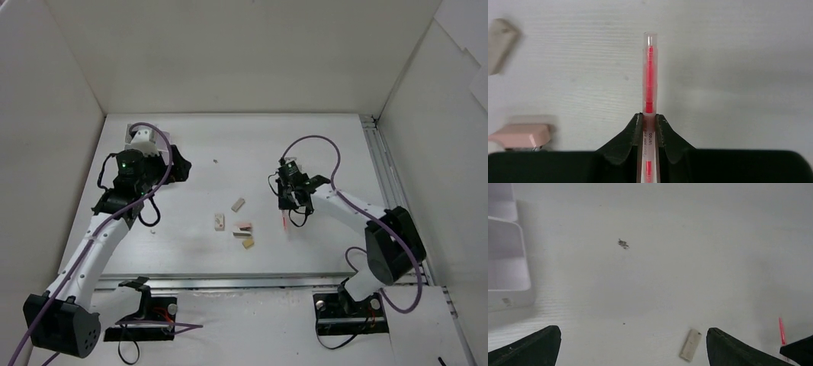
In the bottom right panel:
Tell me whether the white grid box at (488, 284) is left or right of the end effector.
[A] right
[B] left

[B] left

tcp to the white grid box at (488, 284) along the approach axis, how far
[A] 154 millimetres
[B] 83 millimetres

[A] 154 millimetres

